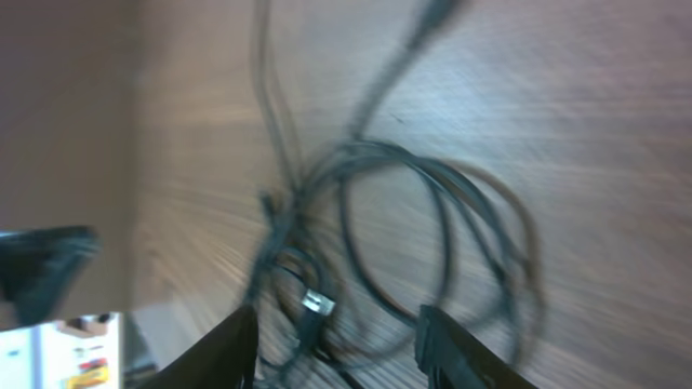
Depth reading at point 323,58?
21.8 cm
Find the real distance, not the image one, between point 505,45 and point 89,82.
78.2 cm
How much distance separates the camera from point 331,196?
21.5 cm
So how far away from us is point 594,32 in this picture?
11.1 cm
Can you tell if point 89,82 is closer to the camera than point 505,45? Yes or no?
No
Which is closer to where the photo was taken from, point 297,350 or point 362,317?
Point 362,317
